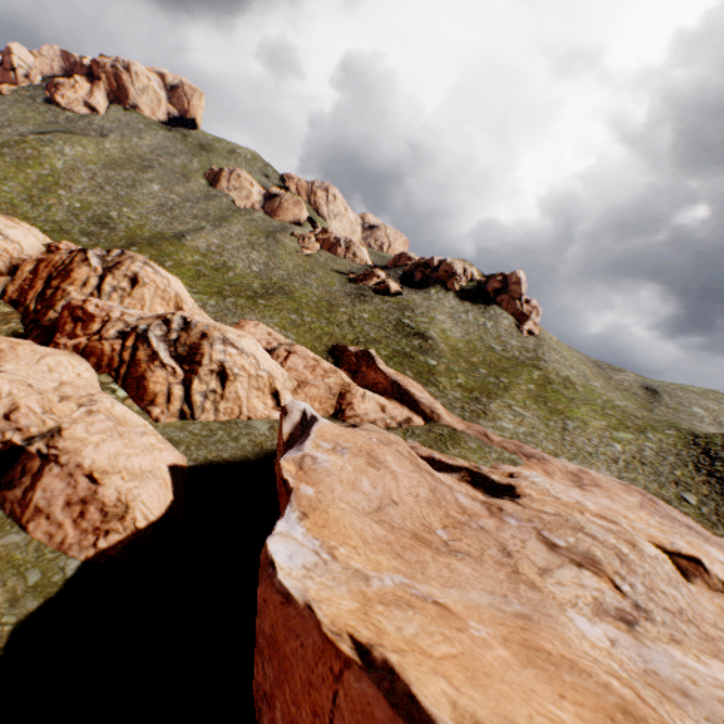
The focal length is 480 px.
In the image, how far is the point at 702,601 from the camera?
23114 mm

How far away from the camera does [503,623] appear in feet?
42.2

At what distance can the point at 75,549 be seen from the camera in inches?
782

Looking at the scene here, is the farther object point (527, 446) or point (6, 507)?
point (527, 446)

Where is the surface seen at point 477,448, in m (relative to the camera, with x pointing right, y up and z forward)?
(9.18, -6.97, 38.79)

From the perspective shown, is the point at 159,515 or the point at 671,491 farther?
the point at 671,491

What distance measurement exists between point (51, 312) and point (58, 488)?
77.4ft

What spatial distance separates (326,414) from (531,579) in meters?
24.1

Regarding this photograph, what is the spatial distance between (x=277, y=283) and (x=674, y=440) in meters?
53.2

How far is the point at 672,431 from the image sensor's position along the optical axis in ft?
181

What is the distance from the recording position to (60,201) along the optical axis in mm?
72585

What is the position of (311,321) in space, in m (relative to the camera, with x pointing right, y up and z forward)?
(-6.60, 5.06, 60.63)

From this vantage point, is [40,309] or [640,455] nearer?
[40,309]

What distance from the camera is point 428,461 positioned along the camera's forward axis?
3242 cm

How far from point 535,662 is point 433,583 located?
4.16 m

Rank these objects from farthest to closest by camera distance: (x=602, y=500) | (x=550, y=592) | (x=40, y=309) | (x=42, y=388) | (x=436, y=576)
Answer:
(x=40, y=309), (x=602, y=500), (x=42, y=388), (x=550, y=592), (x=436, y=576)

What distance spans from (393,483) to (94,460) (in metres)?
14.8

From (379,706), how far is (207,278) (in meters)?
63.1

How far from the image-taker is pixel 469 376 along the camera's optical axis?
2189 inches

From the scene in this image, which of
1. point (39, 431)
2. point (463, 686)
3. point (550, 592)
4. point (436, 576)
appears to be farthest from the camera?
point (39, 431)

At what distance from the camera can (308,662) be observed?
32.7 ft

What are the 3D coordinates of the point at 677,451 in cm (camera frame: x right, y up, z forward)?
(3137, -904, 5011)

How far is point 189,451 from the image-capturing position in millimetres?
29649
